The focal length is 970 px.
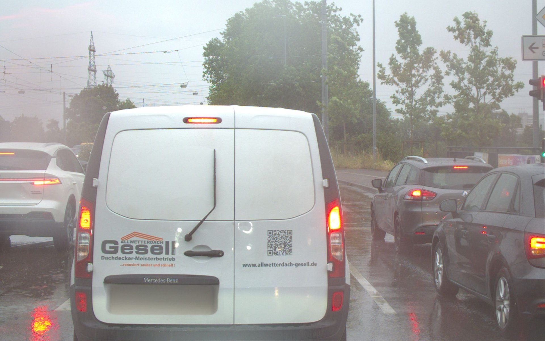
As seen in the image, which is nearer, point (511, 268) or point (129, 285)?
point (129, 285)

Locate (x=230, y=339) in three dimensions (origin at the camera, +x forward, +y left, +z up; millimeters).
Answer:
(5774, 239, -1018)

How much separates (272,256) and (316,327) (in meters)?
0.49

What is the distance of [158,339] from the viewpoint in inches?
224

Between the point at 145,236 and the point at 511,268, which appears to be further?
the point at 511,268

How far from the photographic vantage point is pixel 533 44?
75.3ft

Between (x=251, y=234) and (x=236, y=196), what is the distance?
0.24m

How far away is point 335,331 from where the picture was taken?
5782 millimetres

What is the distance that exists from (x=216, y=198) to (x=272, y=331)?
2.78ft

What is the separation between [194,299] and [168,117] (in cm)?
110

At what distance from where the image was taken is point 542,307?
23.8ft

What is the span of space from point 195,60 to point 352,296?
1679 millimetres

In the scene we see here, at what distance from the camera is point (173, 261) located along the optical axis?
576 centimetres

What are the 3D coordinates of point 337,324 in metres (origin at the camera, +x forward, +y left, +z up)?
(5.79, -0.39, -0.93)

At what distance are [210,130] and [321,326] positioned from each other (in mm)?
1452

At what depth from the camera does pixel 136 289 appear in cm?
573

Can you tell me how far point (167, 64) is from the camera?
229 inches

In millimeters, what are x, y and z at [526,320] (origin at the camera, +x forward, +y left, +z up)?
(7342, -1934, -1150)

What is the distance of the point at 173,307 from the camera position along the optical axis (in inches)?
226

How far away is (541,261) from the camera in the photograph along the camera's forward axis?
734 cm
